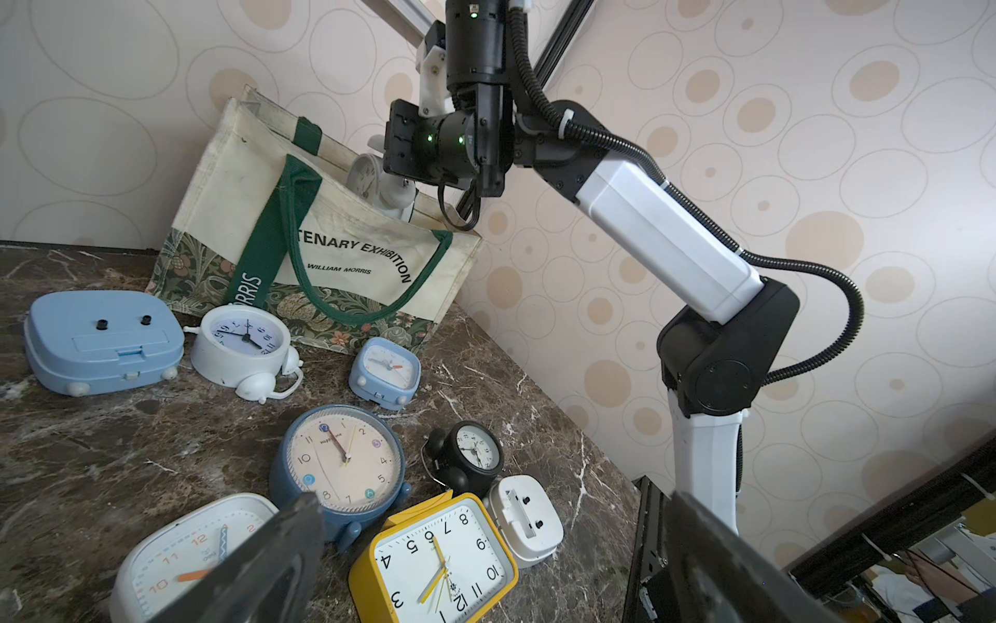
After rotating the image 360 degrees, is the white round twin-bell alarm clock located at <244, 351> on the right or left of the small black clock located at <465, 452>? left
Which horizontal direction in the camera image points from the small black clock located at <465, 452> toward the white round twin-bell alarm clock located at <244, 351>: left or right? left
